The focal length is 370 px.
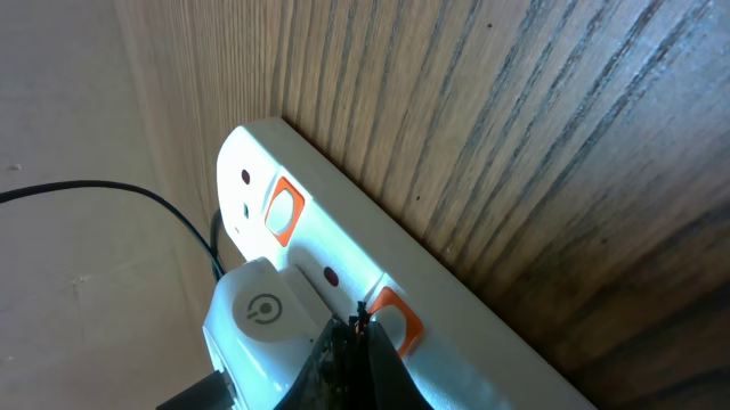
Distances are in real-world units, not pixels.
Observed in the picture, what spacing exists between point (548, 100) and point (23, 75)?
1.317ft

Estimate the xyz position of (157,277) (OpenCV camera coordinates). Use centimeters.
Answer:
(-31.1, 11.3, 56.1)

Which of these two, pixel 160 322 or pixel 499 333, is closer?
pixel 499 333

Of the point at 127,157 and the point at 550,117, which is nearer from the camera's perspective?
the point at 550,117

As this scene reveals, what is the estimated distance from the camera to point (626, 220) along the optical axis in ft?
0.23

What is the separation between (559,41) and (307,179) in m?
0.08

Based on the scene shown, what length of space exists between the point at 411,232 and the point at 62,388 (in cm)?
74.5

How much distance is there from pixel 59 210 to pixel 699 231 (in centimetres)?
51.0

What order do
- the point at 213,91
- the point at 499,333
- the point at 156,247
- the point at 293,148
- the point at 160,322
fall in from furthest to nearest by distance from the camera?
the point at 160,322, the point at 156,247, the point at 213,91, the point at 293,148, the point at 499,333

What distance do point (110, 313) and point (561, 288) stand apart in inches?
25.27

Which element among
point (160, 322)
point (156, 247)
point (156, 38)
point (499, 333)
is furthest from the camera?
point (160, 322)

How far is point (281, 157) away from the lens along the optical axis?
13.2cm

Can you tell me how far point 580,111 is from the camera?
0.225 ft

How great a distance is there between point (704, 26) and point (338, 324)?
0.277ft

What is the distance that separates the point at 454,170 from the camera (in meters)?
0.10

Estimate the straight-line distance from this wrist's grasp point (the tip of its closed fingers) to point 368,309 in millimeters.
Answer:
12

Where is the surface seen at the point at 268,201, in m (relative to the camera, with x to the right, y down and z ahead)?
(-0.034, -0.001, 0.134)

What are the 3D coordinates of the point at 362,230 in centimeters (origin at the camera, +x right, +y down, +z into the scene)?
(0.0, 0.8, 11.2)

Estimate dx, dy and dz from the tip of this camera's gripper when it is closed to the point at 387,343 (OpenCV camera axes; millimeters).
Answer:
(6, -5, -17)

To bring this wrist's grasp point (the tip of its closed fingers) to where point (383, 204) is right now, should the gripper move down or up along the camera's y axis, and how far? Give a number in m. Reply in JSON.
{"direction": "up", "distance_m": 0.034}

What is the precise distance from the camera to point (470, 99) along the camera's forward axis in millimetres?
85

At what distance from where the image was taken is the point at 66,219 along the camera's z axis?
40.8 centimetres

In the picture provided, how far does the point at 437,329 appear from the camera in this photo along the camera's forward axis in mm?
93

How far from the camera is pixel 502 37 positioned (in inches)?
2.94

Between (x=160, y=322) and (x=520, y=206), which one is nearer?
(x=520, y=206)

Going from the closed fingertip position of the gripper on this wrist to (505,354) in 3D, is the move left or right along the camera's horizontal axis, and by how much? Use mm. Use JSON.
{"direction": "right", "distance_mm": 35}

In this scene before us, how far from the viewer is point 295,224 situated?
12.4 cm
